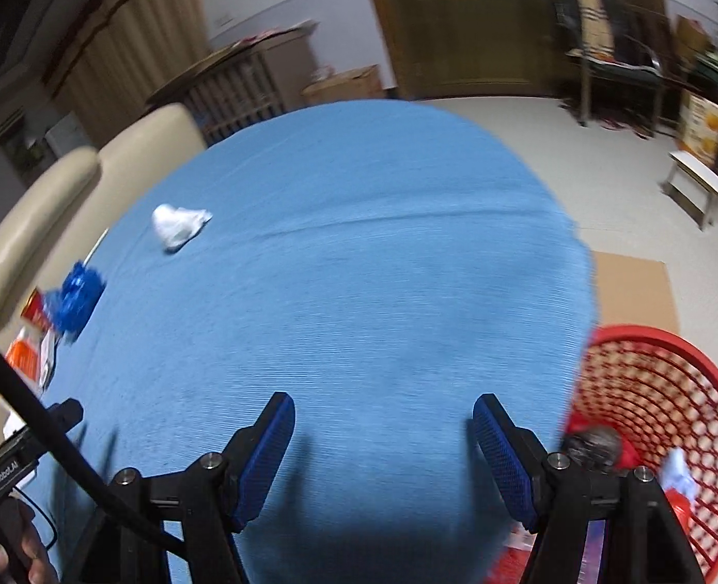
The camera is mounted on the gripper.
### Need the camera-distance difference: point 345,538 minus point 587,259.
Estimated -0.062 metres.

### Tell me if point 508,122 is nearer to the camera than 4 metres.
Yes.

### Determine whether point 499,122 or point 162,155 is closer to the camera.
Point 162,155 is nearer.

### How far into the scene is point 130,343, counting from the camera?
Looks like 0.252 metres.

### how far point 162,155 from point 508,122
1.808 metres or so.

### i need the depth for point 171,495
The camera is 0.061 metres from point 171,495.

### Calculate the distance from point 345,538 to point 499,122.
My estimate is 2.076 metres.

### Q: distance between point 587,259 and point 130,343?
My estimate is 0.395 metres.

